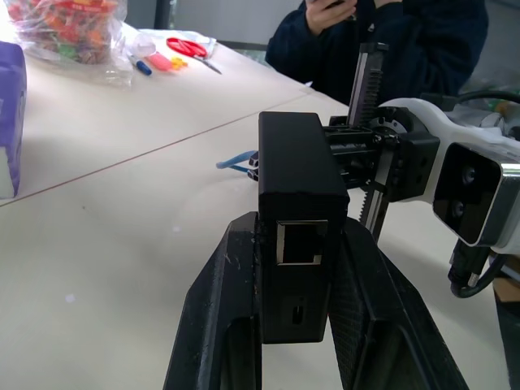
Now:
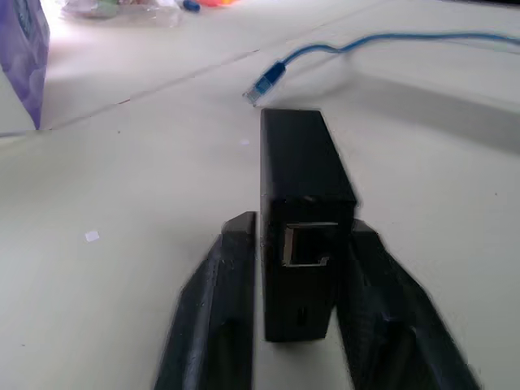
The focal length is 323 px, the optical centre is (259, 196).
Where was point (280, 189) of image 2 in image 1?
on the gripper
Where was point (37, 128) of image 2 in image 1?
[15, 196]
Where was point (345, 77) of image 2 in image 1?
hidden
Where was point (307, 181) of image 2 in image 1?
on the gripper
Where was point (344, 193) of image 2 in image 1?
on the gripper
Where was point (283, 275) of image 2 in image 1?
on the gripper
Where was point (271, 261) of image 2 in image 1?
on the gripper
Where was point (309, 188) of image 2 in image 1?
on the gripper
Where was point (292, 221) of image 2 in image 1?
on the gripper
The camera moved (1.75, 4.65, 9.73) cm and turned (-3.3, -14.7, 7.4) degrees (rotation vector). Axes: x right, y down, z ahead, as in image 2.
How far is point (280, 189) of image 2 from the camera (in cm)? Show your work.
In image 1: it moves with the camera, so can't triangulate
Estimated depth ~ 7.1 cm
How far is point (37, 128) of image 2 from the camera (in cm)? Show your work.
In image 1: (15, 196)
Lens distortion: small
With the camera's turn undone = (15, 196) rotated by (3.3, 14.7, -7.4) degrees = (127, 201)
Disparity in x = 127 - 37 = 90 px
Pixels from centre = 127 - 259 = -132 px
Depth = (focal length * move right - pixels from centre * move ahead) / disparity = (323 * 1.75 - (-132) * 9.73) / 90 = (565.25 - (-1284.36)) / 90 = 1849.61 / 90 = 20.6 cm
